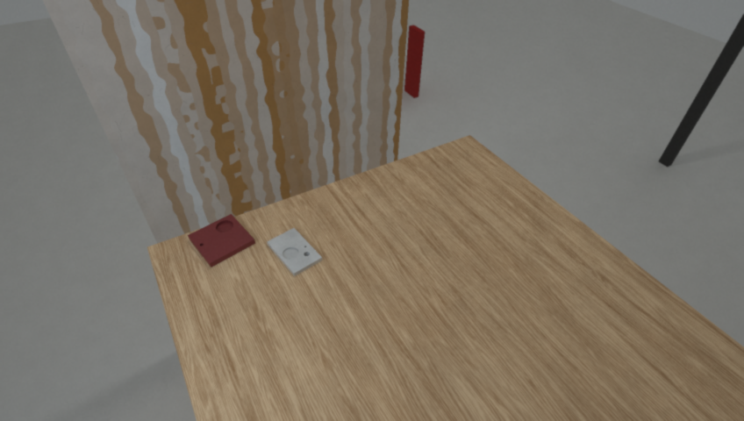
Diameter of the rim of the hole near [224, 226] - 0.04 m
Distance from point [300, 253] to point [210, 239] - 0.19 m
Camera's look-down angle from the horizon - 44°
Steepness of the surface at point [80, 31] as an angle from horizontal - 90°
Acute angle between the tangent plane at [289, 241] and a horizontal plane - 0°
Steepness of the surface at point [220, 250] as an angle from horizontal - 0°
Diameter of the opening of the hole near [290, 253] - 0.03 m
